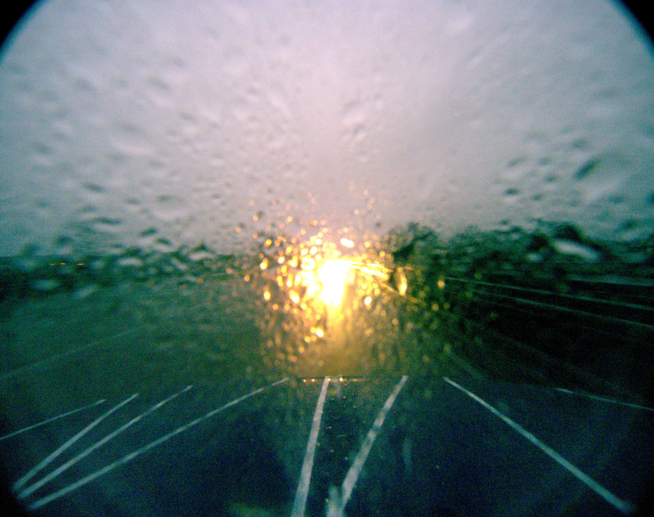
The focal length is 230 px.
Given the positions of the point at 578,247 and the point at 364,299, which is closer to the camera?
the point at 364,299

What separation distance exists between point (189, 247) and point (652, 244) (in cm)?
13788

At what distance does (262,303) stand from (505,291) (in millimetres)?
7933

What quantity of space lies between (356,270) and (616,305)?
85.9 feet

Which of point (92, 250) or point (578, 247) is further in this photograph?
point (578, 247)

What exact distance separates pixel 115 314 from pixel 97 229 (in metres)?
22.0

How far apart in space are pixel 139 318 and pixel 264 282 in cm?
1090

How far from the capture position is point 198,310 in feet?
26.8

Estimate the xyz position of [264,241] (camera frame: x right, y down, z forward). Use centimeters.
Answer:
(-1111, -348, 4015)

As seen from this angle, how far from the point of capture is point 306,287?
13.8 m

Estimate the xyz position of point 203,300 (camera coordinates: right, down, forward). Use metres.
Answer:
(-5.76, 1.79, 10.58)

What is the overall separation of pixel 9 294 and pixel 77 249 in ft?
30.7

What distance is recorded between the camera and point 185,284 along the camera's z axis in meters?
17.8

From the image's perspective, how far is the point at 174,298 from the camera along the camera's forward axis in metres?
11.5

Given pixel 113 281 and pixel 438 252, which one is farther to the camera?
pixel 438 252

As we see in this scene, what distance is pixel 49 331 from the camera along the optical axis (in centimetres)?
629

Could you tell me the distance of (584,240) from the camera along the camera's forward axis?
41.6m

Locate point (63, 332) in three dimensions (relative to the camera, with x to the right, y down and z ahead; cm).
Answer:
(-705, 189, 611)

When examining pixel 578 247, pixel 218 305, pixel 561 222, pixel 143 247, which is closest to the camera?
pixel 218 305

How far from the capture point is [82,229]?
22166 mm

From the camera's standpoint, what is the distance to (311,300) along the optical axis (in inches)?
373

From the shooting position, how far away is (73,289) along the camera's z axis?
1702cm

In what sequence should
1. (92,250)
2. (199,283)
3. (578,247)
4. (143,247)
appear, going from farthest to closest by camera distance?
1. (578,247)
2. (143,247)
3. (92,250)
4. (199,283)
